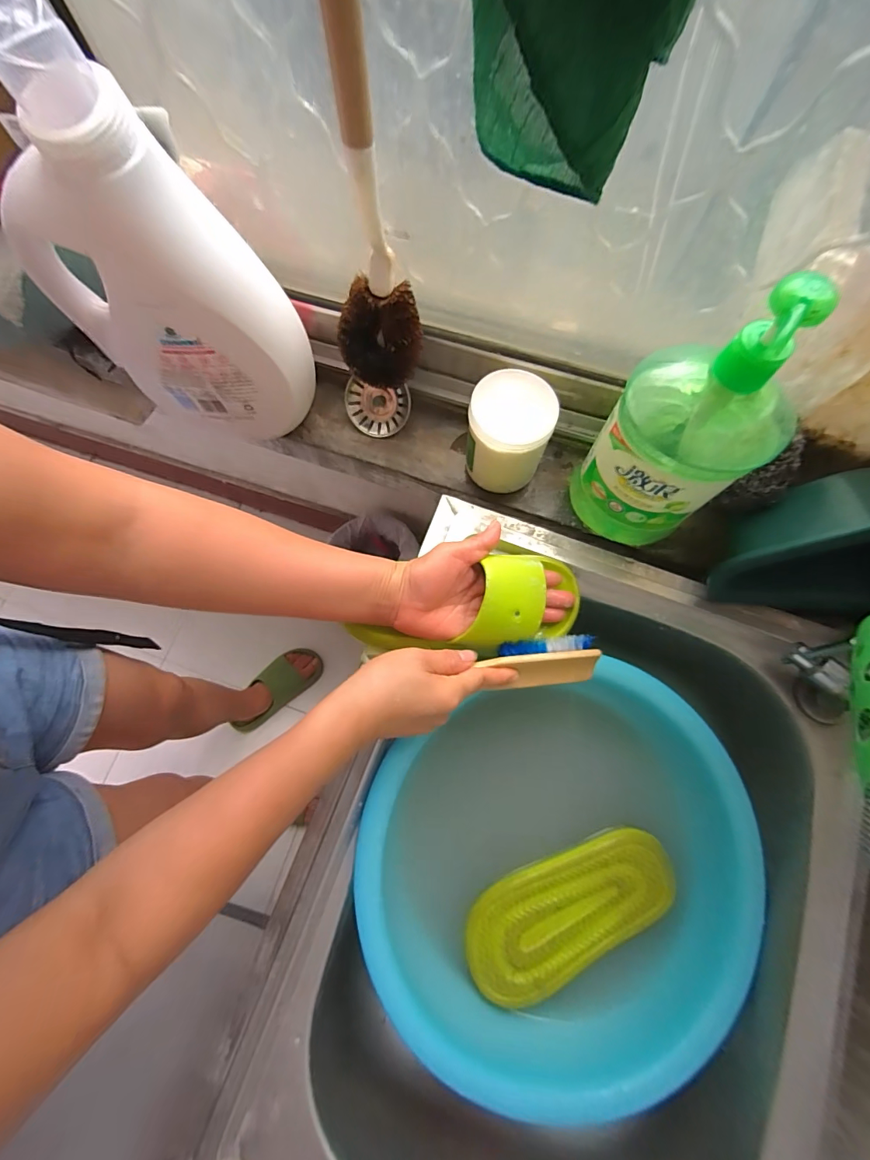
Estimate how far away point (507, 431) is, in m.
0.417
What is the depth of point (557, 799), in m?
0.391
